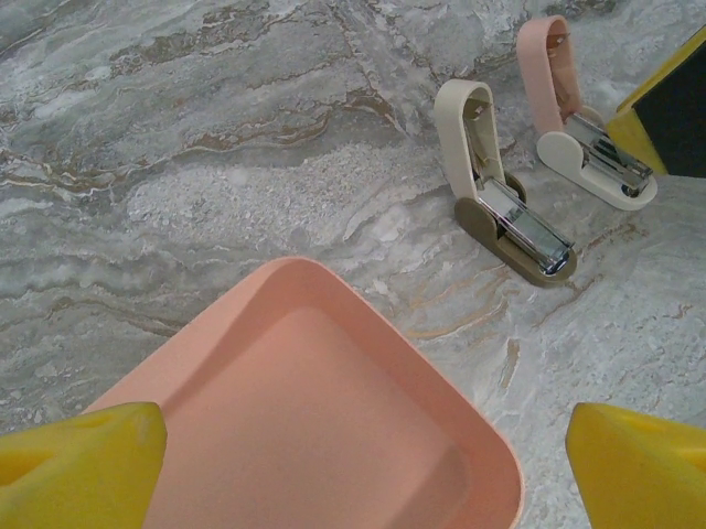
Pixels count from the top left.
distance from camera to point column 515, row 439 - 19.0 centimetres
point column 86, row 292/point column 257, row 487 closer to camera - point column 257, row 487
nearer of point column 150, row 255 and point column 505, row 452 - point column 505, row 452
